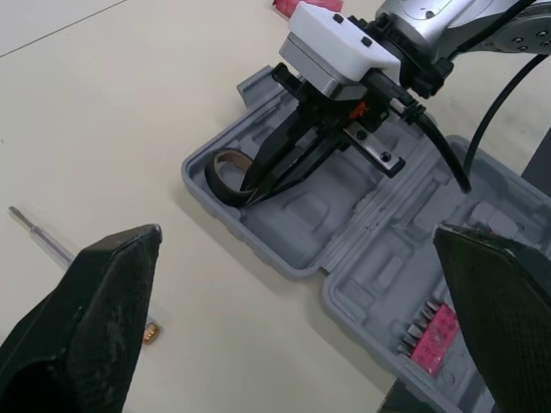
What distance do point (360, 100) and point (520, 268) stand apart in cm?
17.2

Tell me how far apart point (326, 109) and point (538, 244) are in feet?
0.677

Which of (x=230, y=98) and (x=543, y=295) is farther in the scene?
(x=230, y=98)

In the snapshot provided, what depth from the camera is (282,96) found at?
12.87 inches

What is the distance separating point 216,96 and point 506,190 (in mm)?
253

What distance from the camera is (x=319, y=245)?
0.278 meters

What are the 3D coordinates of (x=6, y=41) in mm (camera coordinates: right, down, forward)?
(-230, -141, 326)

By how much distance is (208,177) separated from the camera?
273mm

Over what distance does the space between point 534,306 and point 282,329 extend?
0.199m

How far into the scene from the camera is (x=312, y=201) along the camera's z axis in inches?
11.51

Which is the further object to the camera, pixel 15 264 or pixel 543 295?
pixel 15 264

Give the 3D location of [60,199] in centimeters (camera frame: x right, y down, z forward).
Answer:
(-14.7, -0.4, 26.5)

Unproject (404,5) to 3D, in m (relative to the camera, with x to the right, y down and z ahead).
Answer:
(0.075, -0.116, 0.227)

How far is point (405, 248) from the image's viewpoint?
11.37 inches

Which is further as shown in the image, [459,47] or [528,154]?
[528,154]

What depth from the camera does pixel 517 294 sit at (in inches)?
2.81

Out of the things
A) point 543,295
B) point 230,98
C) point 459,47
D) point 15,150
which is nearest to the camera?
point 543,295

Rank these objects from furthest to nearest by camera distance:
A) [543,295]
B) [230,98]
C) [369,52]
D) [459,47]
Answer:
[230,98]
[459,47]
[369,52]
[543,295]

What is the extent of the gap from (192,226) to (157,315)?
63 mm

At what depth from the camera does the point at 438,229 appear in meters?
0.105

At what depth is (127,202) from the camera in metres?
0.272

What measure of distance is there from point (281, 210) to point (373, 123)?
88 millimetres

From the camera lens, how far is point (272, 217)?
0.922ft
